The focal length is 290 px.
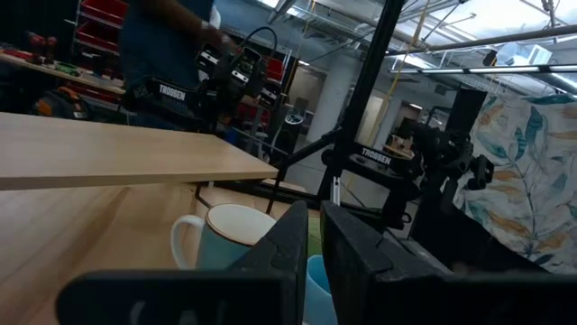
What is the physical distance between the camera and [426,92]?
535.6 cm

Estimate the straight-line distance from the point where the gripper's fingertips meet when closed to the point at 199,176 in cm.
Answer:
29.6

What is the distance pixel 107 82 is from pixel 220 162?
2.705m

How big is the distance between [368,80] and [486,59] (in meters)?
5.083

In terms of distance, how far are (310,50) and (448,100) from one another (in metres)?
2.735

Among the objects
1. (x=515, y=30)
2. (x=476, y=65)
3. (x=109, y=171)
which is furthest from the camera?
(x=476, y=65)

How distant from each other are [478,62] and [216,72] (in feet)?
18.432

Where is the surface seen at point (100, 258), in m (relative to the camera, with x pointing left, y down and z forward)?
(0.250, 0.123, 0.380)

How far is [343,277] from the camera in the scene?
78mm

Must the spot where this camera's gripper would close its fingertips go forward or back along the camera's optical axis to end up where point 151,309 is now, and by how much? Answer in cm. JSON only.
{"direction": "back", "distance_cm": 7.4}

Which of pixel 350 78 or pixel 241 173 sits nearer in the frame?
pixel 241 173

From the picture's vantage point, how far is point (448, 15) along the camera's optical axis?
164.45 inches

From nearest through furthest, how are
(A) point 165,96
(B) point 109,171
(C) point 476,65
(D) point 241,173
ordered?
1. (B) point 109,171
2. (D) point 241,173
3. (A) point 165,96
4. (C) point 476,65

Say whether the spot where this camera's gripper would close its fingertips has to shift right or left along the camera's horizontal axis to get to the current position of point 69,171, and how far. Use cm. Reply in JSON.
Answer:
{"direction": "left", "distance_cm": 21.4}

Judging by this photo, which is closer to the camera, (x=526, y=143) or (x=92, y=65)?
(x=526, y=143)

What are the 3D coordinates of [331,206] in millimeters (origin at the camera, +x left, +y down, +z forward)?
(-14, 14, 98)

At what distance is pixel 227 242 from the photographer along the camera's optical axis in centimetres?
30.2

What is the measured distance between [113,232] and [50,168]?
21.1cm

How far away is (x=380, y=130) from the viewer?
530.9 centimetres

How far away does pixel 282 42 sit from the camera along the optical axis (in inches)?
197.47

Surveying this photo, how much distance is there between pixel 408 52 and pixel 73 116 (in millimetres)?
5020

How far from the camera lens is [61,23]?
313.9 cm

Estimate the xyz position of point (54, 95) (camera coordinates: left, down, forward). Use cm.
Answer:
(175.5, -52.0, 214.4)

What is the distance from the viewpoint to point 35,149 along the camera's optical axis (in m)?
0.287

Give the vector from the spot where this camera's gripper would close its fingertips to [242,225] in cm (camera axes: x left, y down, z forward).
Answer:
(6.6, 5.0, 22.5)

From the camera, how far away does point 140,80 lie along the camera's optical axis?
2.565 feet

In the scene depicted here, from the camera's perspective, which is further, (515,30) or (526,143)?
(515,30)
